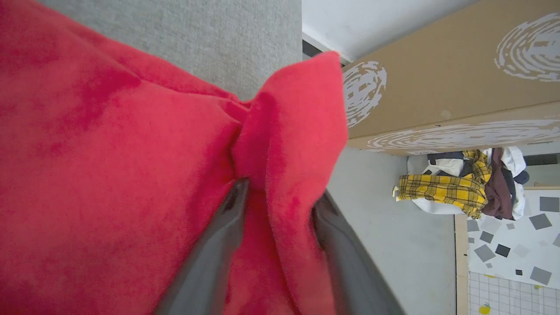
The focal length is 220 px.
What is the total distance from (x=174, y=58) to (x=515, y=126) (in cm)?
65.7

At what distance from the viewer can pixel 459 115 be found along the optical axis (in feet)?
1.35

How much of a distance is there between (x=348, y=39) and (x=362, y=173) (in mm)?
426

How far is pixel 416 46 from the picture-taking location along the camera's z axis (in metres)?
0.50

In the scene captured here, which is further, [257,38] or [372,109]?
[372,109]

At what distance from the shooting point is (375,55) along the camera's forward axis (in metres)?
0.59

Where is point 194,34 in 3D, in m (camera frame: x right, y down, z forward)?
(-0.047, -0.068, 0.118)

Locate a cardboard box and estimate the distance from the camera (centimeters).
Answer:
(438, 87), 45.0 centimeters

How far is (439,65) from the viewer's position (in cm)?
45.5

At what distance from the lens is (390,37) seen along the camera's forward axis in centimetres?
58.9

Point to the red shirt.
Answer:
[109, 152]

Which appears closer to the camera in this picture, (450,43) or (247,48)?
(247,48)

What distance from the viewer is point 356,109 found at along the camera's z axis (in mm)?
614

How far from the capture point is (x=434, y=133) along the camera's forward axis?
0.51m

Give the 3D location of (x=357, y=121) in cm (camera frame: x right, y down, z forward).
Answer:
(22.0, -9.8, 60.5)

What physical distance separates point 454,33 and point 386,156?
0.47 meters

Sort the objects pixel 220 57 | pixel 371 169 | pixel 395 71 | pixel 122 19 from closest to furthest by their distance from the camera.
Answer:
pixel 122 19 < pixel 220 57 < pixel 395 71 < pixel 371 169

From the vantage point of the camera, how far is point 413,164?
33.73 inches

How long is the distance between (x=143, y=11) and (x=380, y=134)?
0.55 meters
